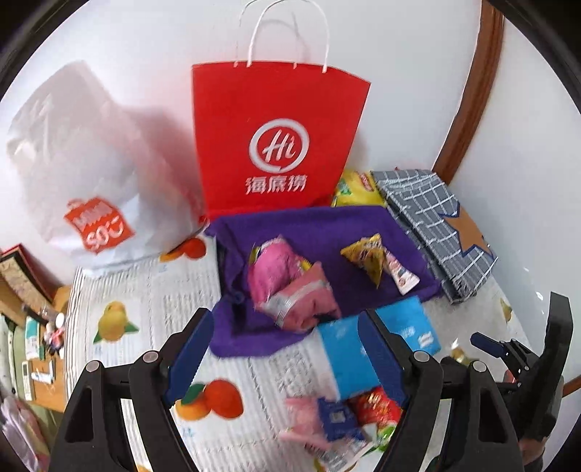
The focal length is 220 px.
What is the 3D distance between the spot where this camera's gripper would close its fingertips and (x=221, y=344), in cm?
14.5

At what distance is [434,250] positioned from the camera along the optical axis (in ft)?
1.131

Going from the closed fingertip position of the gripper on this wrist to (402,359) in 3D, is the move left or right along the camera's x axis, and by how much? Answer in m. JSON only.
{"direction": "right", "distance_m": 0.044}

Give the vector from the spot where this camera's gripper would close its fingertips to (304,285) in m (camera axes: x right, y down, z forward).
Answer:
(0.020, 0.002, 0.112)

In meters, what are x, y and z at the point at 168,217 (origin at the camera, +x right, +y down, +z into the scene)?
(-0.171, -0.051, 0.289)

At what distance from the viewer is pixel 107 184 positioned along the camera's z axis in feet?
0.601

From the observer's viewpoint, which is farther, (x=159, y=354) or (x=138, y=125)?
(x=138, y=125)

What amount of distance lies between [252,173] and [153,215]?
0.506 ft

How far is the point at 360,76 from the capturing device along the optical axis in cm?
31.2

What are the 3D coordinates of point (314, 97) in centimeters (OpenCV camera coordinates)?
(3.5, -19.8, 23.4)

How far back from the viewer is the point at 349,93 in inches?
9.15

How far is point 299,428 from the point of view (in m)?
0.167

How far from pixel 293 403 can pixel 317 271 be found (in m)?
0.165

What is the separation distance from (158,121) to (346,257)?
1.283 ft

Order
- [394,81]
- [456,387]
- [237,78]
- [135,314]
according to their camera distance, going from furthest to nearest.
[394,81]
[135,314]
[237,78]
[456,387]

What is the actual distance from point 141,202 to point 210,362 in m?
0.215

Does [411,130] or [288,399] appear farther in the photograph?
[411,130]

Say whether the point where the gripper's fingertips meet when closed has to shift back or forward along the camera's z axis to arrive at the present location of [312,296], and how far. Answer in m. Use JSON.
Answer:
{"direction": "forward", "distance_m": 0.097}

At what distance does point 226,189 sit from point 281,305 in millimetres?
194

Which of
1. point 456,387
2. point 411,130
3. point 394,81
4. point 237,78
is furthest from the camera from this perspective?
point 411,130

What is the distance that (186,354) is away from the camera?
76mm

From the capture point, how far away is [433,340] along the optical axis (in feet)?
0.734

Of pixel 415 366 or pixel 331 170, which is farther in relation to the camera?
pixel 331 170

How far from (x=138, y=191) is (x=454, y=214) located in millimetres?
659

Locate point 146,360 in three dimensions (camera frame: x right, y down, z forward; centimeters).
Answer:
(-5.2, 4.0, 6.4)

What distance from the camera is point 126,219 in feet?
0.766

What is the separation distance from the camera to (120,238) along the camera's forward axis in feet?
0.808
